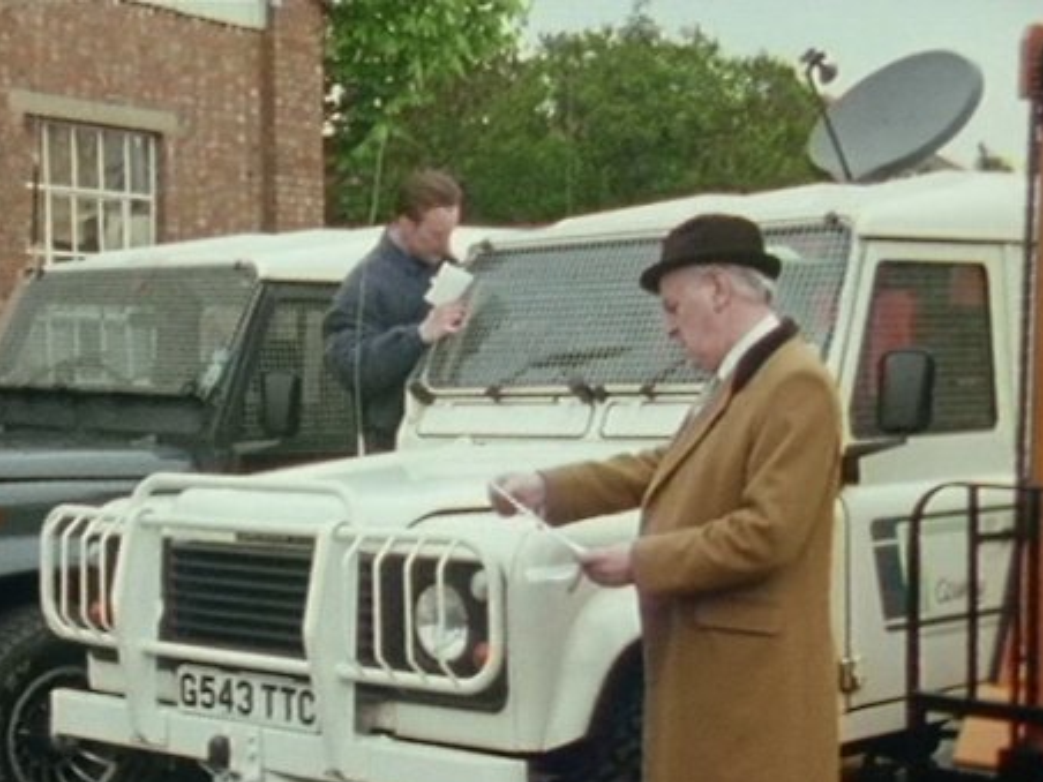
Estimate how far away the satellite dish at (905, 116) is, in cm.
511.3
